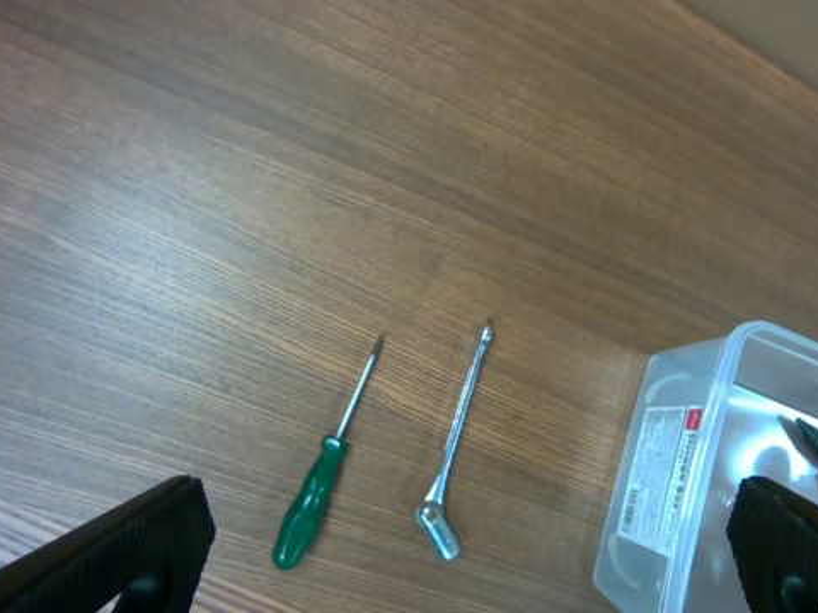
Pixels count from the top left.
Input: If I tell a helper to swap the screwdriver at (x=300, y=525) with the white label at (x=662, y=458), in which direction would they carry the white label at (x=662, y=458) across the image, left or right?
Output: left
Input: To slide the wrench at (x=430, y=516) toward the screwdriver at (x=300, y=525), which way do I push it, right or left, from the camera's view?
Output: left
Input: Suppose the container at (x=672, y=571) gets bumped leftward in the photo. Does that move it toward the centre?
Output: yes
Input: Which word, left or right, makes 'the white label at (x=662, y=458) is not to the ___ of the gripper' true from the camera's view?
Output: left
